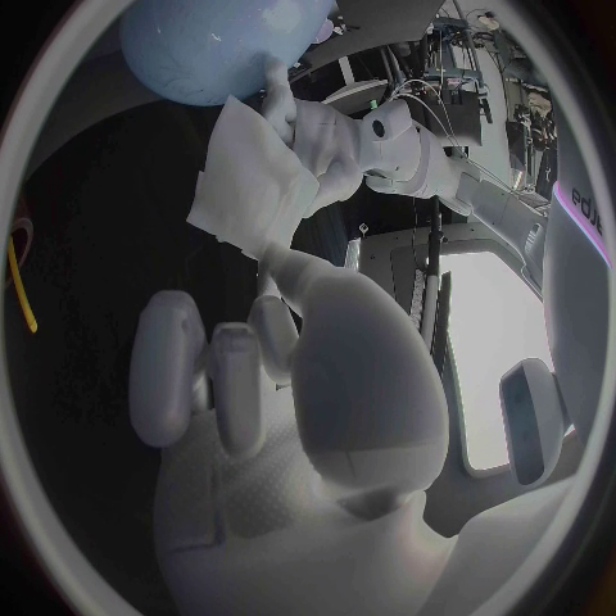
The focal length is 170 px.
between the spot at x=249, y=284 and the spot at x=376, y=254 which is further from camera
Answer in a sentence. It's the spot at x=376, y=254.
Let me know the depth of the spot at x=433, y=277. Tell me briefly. 50 centimeters, roughly.
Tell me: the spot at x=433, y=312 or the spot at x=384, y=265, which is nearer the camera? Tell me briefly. Going with the spot at x=433, y=312.
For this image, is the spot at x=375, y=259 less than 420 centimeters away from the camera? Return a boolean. True
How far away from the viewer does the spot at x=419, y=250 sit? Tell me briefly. Somewhere near 204 centimeters.
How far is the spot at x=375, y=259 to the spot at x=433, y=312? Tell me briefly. 200 centimeters or so.
